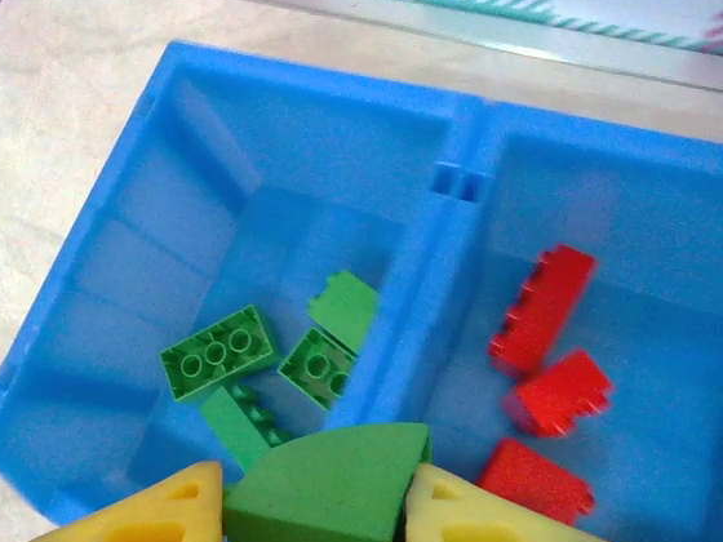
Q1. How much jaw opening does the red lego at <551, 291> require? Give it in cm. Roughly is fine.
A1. Something like 2 cm.

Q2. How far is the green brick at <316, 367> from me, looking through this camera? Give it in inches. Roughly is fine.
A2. Depth: 11 in.

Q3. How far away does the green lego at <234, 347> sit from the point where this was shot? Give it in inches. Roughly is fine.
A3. It's 11 in away.

